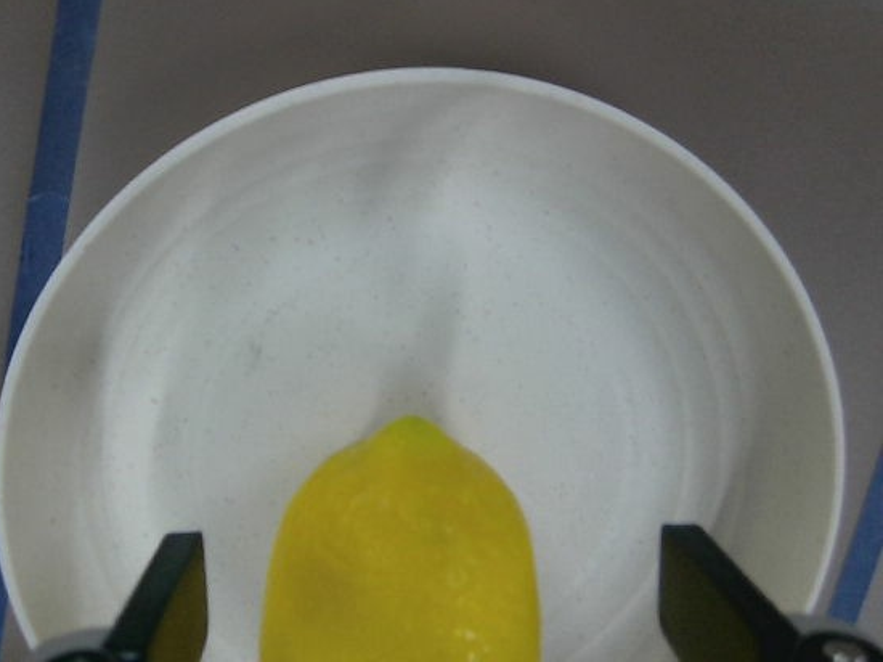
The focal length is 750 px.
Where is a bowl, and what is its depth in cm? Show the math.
Pixel: (474, 251)
Edge pixels: (10, 365), (830, 365)
Size in the image = 830 − 10 = 820 px
Actual size ≈ 18.8 cm
Distance from the camera = focal length × actual size ÷ size in the image = 750 × 18.8 ÷ 820 = 17.2 cm
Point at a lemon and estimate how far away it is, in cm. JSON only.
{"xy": [403, 564], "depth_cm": 14.4}
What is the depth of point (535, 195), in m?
0.183
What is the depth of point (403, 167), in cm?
18.0
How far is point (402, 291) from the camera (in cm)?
18.9
